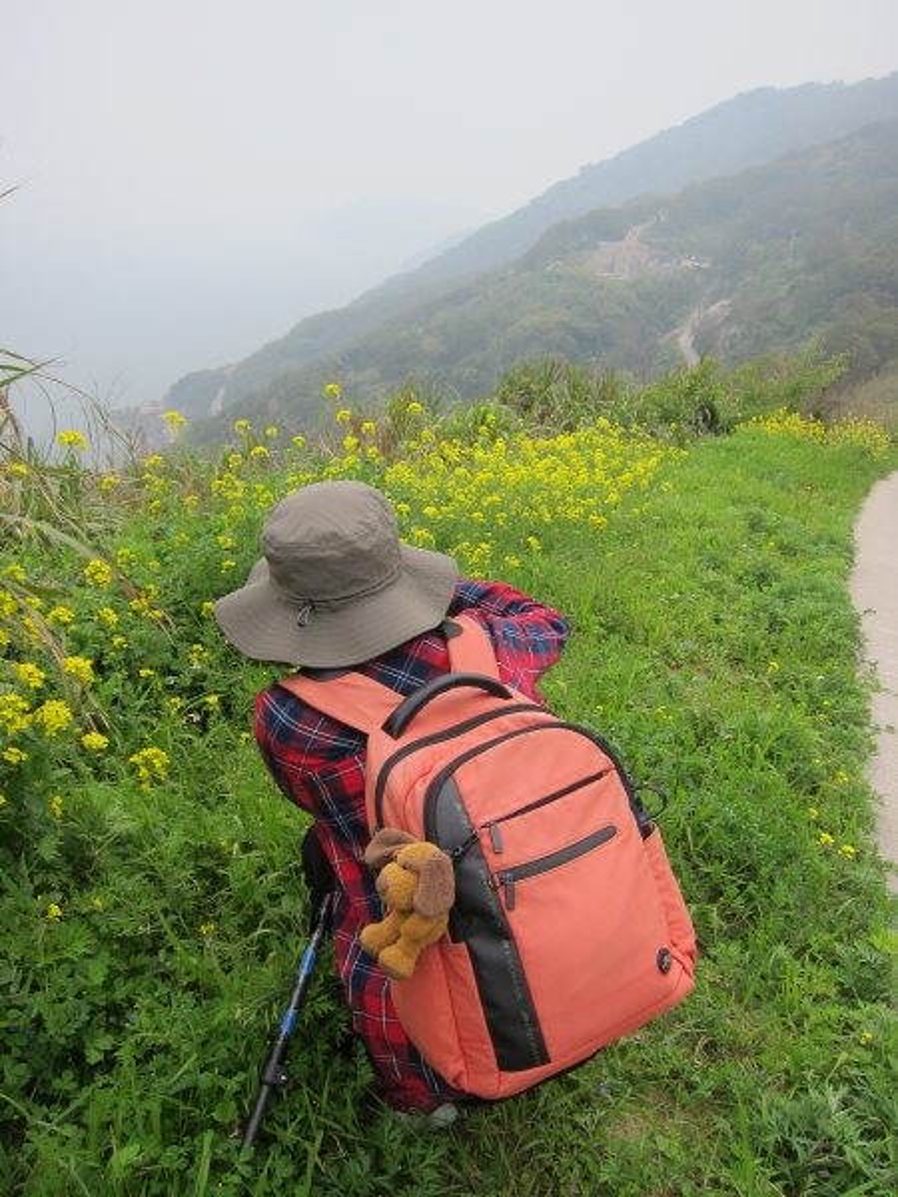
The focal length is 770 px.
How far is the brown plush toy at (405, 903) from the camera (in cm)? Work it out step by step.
Endpoints: (406, 833), (398, 979)
Physical size ≈ 22.3 cm
Size in pixels = √((406 - 398)² + (979 - 833)²) = 146 px
Depth = focal length · physical size / size in pixels = 770 · 22.3 / 146 = 117.6 cm
